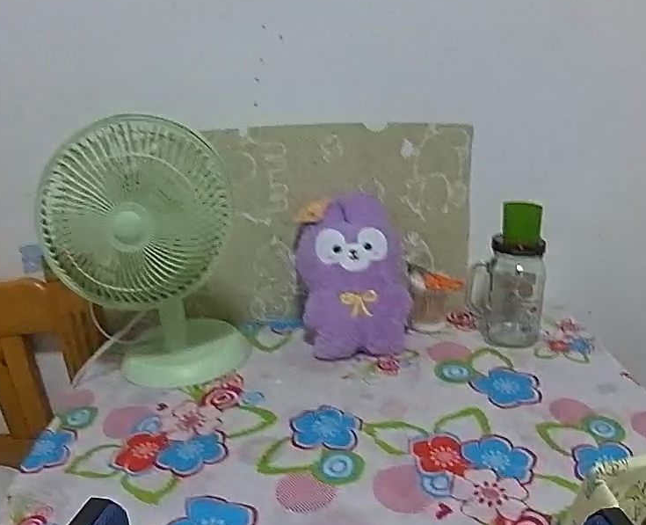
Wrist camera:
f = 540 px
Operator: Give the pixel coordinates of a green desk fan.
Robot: [144, 245]
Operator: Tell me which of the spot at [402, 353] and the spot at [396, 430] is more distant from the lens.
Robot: spot at [402, 353]
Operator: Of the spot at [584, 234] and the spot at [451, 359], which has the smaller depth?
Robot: spot at [451, 359]
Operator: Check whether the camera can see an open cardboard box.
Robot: No
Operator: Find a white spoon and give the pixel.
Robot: Not in frame
